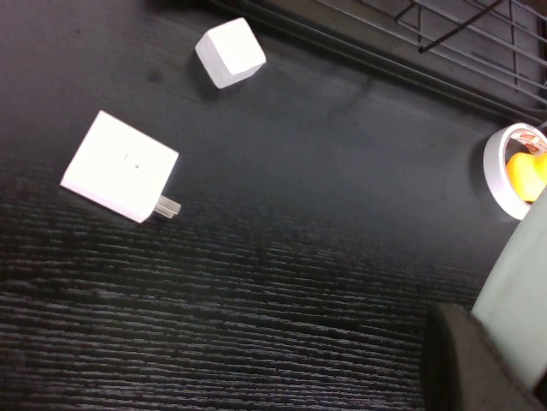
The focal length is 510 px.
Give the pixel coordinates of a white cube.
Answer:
(229, 52)

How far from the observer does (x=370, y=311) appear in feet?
1.345

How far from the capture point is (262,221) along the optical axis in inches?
15.18

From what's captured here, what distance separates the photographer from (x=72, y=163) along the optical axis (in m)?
0.304

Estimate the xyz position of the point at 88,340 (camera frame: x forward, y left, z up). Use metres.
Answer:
(0.308, 0.108, -0.075)

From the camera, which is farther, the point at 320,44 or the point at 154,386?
the point at 320,44

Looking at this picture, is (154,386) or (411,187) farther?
(411,187)

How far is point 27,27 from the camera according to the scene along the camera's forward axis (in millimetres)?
334

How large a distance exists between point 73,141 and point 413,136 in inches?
11.84

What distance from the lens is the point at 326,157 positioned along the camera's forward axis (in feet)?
1.411

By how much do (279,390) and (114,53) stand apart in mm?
259

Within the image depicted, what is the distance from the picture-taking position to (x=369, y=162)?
0.452 m

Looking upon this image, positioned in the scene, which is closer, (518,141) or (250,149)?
(250,149)

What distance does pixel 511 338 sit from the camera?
0.095m

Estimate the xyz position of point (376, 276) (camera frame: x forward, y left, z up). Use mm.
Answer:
(422, -87, -51)

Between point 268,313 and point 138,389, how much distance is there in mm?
101

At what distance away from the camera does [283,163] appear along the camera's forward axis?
1.340ft

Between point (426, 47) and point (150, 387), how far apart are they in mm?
381
